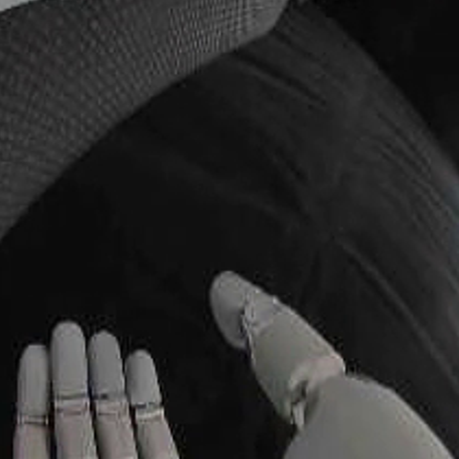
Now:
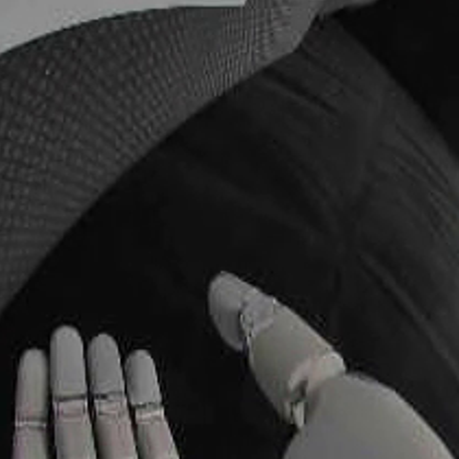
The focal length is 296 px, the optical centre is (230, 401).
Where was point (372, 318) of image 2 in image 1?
[353, 307]
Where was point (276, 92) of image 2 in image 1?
[256, 79]
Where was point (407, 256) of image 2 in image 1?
[390, 245]
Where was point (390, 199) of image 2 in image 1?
[372, 187]
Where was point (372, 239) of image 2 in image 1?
[354, 227]
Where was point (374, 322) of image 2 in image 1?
[356, 311]
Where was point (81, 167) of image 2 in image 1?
[28, 152]
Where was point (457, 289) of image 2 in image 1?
[441, 278]
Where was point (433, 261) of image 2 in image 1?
[417, 249]
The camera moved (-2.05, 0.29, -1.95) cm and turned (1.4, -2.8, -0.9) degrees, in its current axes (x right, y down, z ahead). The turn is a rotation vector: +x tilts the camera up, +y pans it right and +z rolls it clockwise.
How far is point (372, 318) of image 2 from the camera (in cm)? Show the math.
In image 1: (353, 307)
Lens distortion: too large to triangulate
Depth ≈ 81.8 cm
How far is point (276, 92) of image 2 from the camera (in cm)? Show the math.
In image 1: (256, 79)
Lens distortion: too large to triangulate
Depth ≈ 87.1 cm
